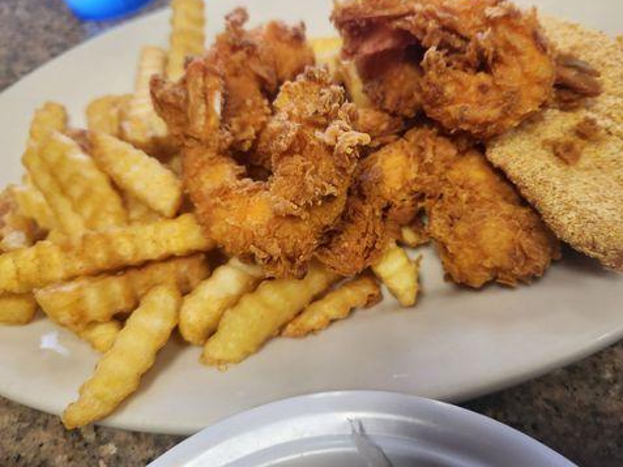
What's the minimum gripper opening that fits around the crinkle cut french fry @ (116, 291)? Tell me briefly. Roughly 15 millimetres.
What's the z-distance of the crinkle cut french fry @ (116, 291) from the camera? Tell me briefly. I'd say 365 millimetres.
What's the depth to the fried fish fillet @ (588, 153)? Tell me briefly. Roughly 373 millimetres from the viewpoint.
